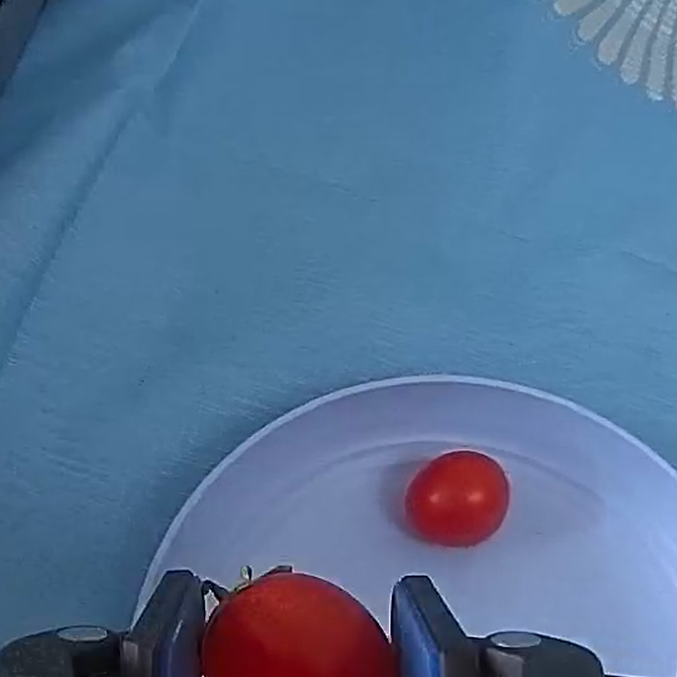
i want the small red tomato at pixel (457, 497) where the blue cloth at pixel (242, 192) is. how far left/right, up/down and forward/back in camera terms? I need it in inches. Count right and down and forward as positive. [-2.7, -4.2, +3.0]
Which way must the white plate at pixel (611, 553) move to reach the blue cloth at pixel (242, 192), left or right? left
Relative to the blue cloth at pixel (242, 192), is the white plate at pixel (611, 553) up or down in the image? down
Is the small red tomato at pixel (457, 497) thinner than 0.8 in in width? No.
